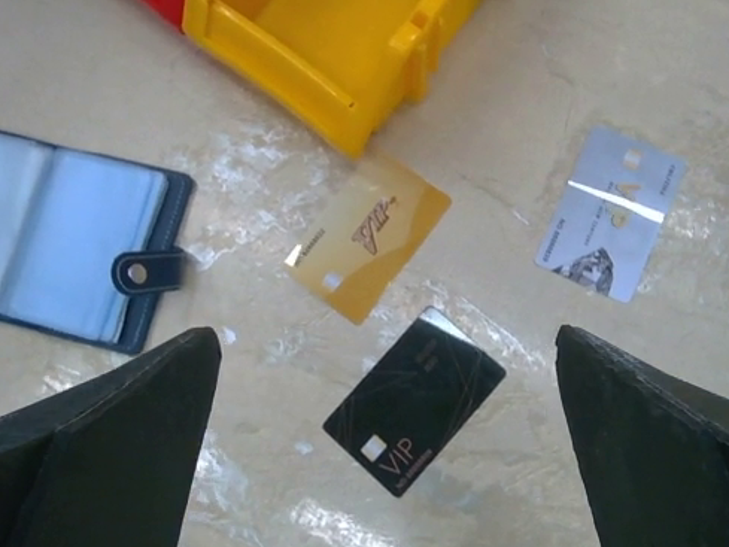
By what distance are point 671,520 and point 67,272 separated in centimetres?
31.1

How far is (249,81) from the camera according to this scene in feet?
1.013

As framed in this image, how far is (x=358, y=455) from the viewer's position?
300 mm

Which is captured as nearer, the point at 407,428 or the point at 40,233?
the point at 407,428

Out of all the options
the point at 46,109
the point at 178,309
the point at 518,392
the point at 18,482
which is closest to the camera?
the point at 18,482

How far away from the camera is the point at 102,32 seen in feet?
1.162

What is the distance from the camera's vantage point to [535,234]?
0.310 metres

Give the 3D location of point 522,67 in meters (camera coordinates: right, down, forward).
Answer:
(0.089, -0.116, 0.326)

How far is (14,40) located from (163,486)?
34.9cm

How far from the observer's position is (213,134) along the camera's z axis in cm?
33.6

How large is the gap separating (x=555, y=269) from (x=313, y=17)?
0.649ft

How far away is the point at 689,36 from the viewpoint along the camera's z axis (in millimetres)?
320

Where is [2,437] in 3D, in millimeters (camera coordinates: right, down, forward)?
(-48, 22, 79)

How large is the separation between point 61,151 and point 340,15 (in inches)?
6.89

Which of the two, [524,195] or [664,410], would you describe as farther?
[524,195]

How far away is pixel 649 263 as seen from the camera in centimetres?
30.2

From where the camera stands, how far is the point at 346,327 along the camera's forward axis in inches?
12.26

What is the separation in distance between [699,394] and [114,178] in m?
0.307

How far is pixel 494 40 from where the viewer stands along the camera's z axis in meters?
0.330

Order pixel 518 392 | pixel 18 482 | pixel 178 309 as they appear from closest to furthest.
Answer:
pixel 18 482
pixel 518 392
pixel 178 309

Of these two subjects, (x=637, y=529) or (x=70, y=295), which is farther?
(x=70, y=295)

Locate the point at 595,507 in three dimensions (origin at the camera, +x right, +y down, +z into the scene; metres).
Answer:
(0.049, 0.050, 0.122)

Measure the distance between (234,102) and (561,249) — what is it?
20.1 centimetres
